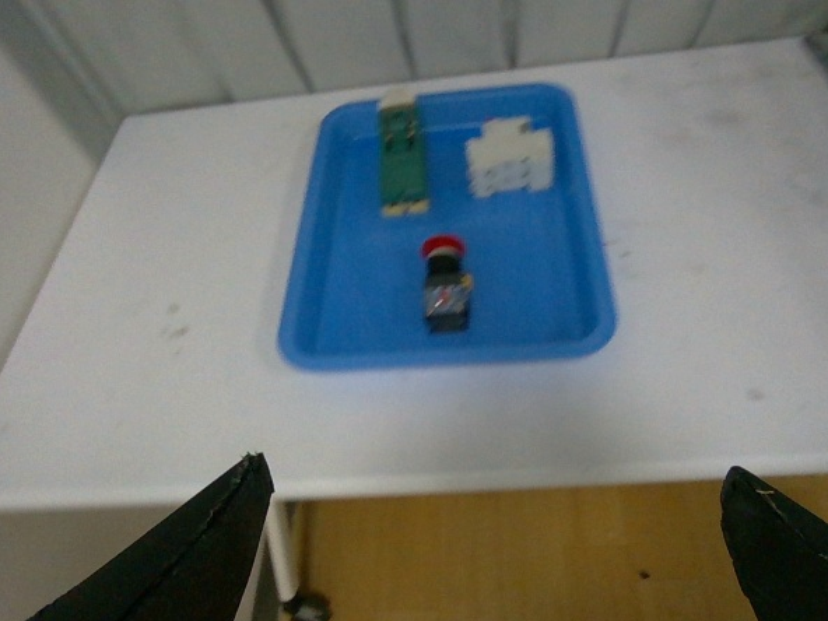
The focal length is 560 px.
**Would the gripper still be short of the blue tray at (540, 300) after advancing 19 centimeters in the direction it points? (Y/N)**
Y

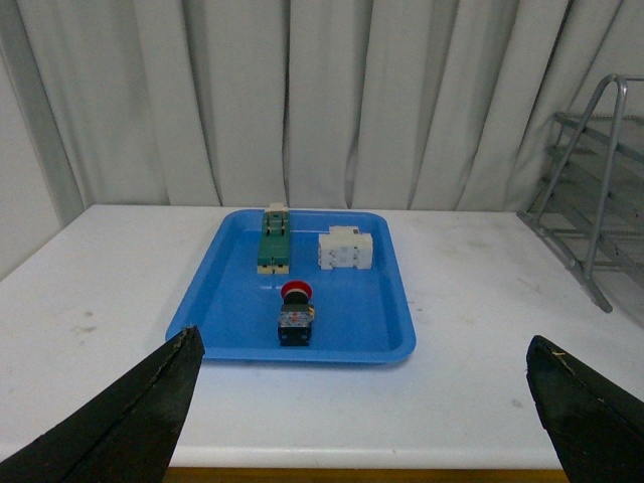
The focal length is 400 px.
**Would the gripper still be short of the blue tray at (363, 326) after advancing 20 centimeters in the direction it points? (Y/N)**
Y

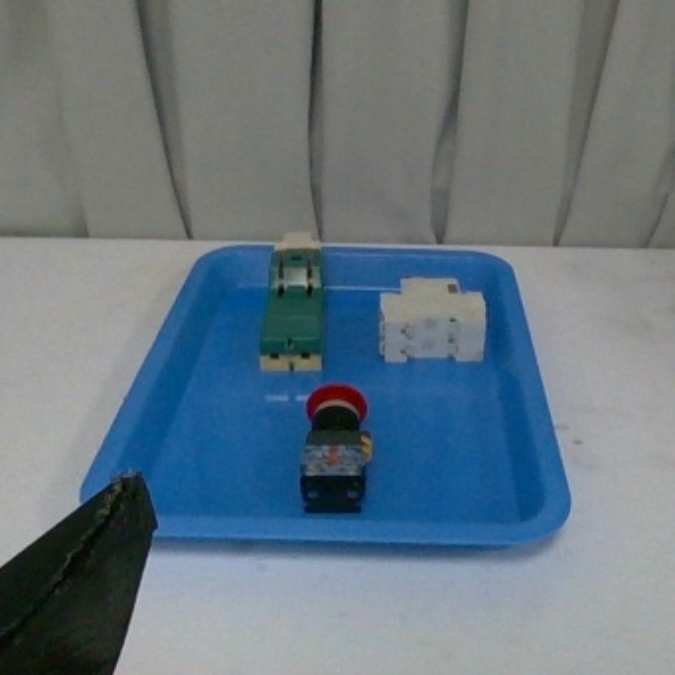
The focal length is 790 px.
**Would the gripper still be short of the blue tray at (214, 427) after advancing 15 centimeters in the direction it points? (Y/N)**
Y

